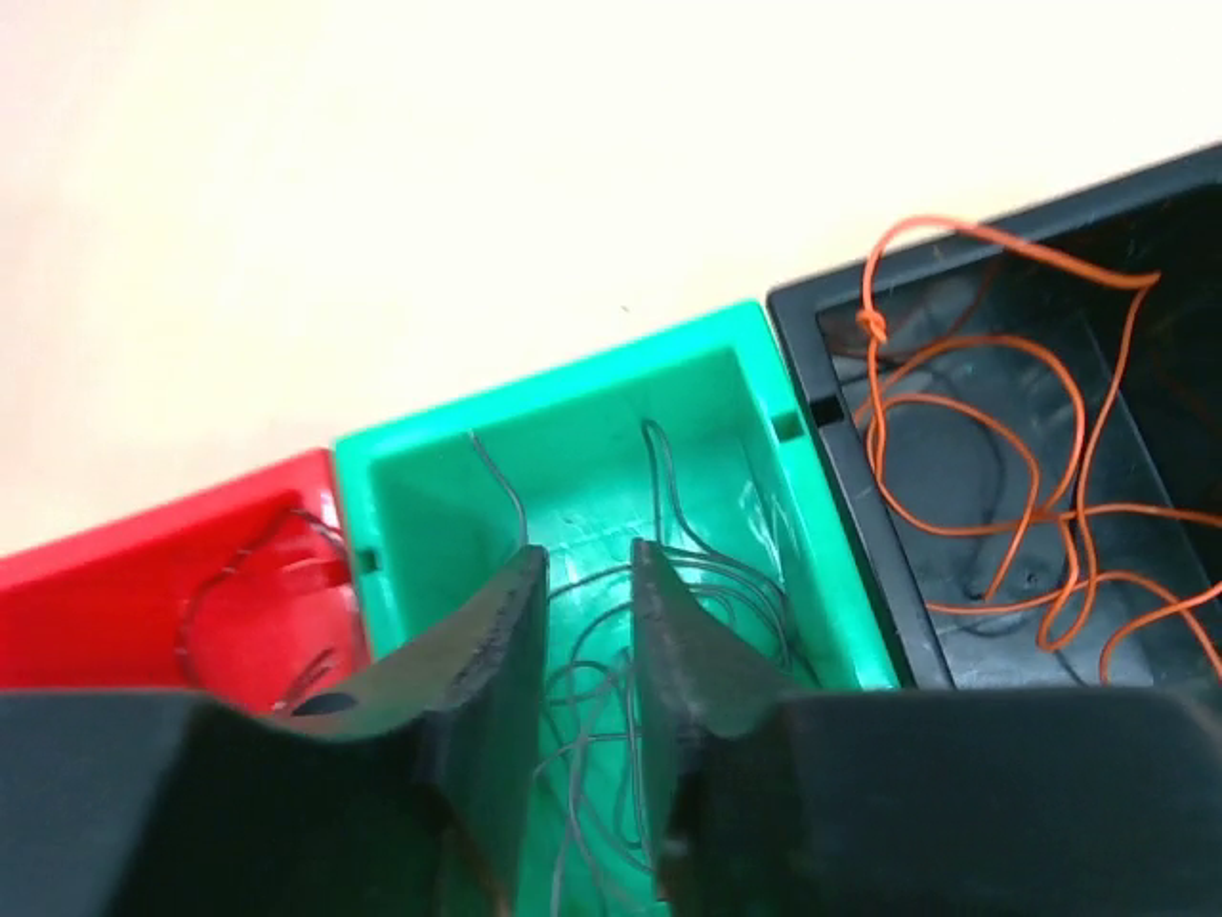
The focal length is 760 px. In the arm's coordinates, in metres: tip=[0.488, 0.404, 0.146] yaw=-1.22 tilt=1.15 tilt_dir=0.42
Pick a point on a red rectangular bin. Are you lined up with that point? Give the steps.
Red rectangular bin: pixel (218, 591)
Going straight down, the gripper lands at: (653, 606)
Gap right in the image ≈ -0.149 m
Gap up in the image ≈ 0.008 m
Image right, in the arm's axes = (cos(yaw), sin(yaw)) = (cos(-1.22), sin(-1.22)) = (0.344, -0.939)
Image up, in the arm's axes = (-sin(yaw), cos(yaw)) = (0.939, 0.344)
Move = gap right · image right + gap up · image up = -0.149 · (0.344, -0.939) + 0.008 · (0.939, 0.344) = (-0.044, 0.143) m
New position = tip + move = (0.488, 0.404) + (-0.044, 0.143) = (0.444, 0.547) m
Length of the move = √((-0.044)² + 0.143²) = 0.150 m
Lined up (within 0.02 m)? 0.150 ≥ 0.02, so no
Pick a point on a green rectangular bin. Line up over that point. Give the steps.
Green rectangular bin: pixel (430, 520)
Going straight down, the gripper lands at: (653, 606)
Gap right in the image ≈ -0.058 m
Gap up in the image ≈ 0.022 m
Image right, in the arm's axes = (cos(yaw), sin(yaw)) = (cos(-1.22), sin(-1.22)) = (0.344, -0.939)
Image up, in the arm's axes = (-sin(yaw), cos(yaw)) = (0.939, 0.344)
Move = gap right · image right + gap up · image up = -0.058 · (0.344, -0.939) + 0.022 · (0.939, 0.344) = (0.001, 0.062) m
New position = tip + move = (0.488, 0.404) + (0.001, 0.062) = (0.489, 0.466) m
Length of the move = √(0.001² + 0.062²) = 0.062 m
Lined up already (within 0.02 m)? 0.062 ≥ 0.02, so no
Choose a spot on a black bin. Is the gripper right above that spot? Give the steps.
Black bin: pixel (1156, 218)
Going straight down, the gripper lands at: (653, 606)
Gap right in the image ≈ 0.135 m
Gap up in the image ≈ 0.084 m
Image right, in the arm's axes = (cos(yaw), sin(yaw)) = (cos(-1.22), sin(-1.22)) = (0.344, -0.939)
Image up, in the arm's axes = (-sin(yaw), cos(yaw)) = (0.939, 0.344)
Move = gap right · image right + gap up · image up = 0.135 · (0.344, -0.939) + 0.084 · (0.939, 0.344) = (0.125, -0.098) m
New position = tip + move = (0.488, 0.404) + (0.125, -0.098) = (0.613, 0.306) m
Length of the move = √(0.125² + (-0.098)²) = 0.159 m
Lined up (within 0.02 m)? 0.159 ≥ 0.02, so no
